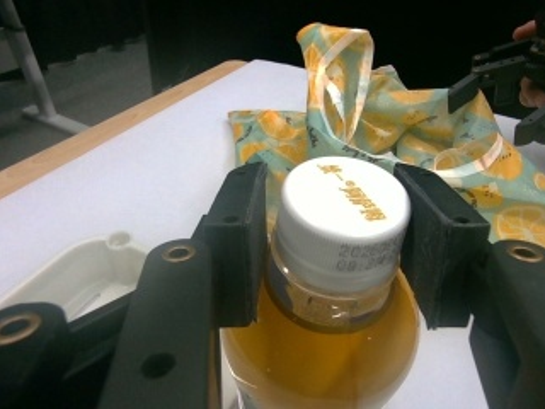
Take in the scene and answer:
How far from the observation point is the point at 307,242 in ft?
0.266

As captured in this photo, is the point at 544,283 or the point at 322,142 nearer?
the point at 544,283

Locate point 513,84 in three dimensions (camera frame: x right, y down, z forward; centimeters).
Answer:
(24.9, -12.4, 35.9)

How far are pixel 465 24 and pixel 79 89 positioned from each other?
6.071 feet

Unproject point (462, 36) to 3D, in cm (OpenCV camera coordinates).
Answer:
(53.8, -47.6, 99.7)

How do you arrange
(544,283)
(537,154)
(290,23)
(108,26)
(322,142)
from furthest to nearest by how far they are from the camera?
(108,26), (290,23), (537,154), (322,142), (544,283)

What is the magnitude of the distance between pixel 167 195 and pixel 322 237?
0.290 meters

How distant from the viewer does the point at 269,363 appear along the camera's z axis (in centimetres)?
9.3

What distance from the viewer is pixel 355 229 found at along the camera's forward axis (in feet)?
0.254

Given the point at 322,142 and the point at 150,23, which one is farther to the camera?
the point at 150,23

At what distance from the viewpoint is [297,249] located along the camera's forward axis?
84mm

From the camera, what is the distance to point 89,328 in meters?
0.066

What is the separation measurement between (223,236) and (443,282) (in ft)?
0.154

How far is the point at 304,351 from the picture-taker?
0.295ft

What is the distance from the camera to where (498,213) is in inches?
9.53

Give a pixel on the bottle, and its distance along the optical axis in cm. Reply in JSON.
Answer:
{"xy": [327, 339], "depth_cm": 8.9}

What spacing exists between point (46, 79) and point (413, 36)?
191.8cm

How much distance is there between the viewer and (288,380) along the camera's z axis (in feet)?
0.295
